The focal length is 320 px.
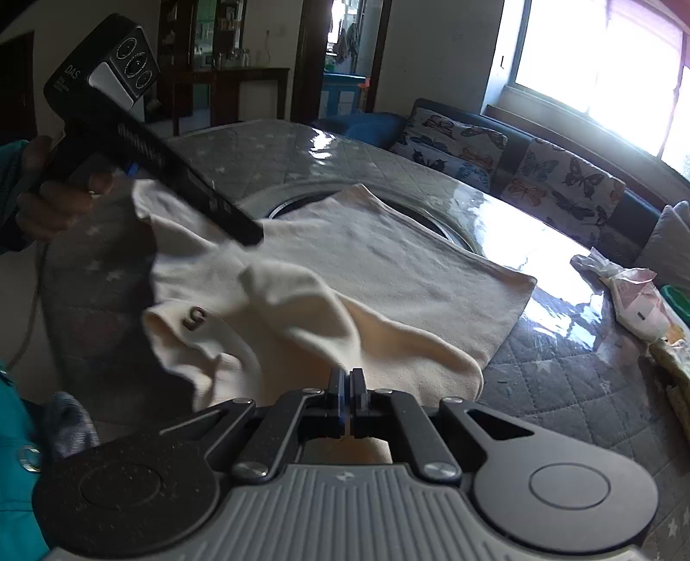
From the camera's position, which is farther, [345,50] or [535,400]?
[345,50]

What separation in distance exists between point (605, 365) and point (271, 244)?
0.390m

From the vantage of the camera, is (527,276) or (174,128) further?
(174,128)

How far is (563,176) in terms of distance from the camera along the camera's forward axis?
1334 millimetres

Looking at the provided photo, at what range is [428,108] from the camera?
5.659ft

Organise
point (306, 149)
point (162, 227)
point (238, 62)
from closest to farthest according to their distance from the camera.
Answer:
point (162, 227) → point (306, 149) → point (238, 62)

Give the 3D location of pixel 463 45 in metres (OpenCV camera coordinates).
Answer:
(0.749, -1.601, 1.449)

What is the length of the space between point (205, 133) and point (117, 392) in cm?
71.5

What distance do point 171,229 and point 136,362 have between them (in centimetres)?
15.4

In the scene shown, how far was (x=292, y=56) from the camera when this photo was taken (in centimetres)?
218.9

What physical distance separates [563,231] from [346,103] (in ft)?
9.393

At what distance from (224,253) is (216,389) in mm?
159

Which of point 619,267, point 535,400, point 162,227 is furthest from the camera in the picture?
point 619,267

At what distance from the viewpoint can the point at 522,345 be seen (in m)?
0.268

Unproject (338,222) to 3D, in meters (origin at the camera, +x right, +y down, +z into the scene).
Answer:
(-0.008, -0.094, 0.389)

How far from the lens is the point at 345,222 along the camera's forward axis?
15.28 inches

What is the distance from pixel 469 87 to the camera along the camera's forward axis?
5.252ft

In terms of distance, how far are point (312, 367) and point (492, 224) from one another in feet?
1.355

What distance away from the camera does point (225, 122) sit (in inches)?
108.85

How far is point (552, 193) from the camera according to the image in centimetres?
139.1

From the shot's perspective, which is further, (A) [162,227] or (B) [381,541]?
(A) [162,227]

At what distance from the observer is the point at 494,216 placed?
1.596ft

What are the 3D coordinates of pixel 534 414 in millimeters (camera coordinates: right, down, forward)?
(152, 92, 212)
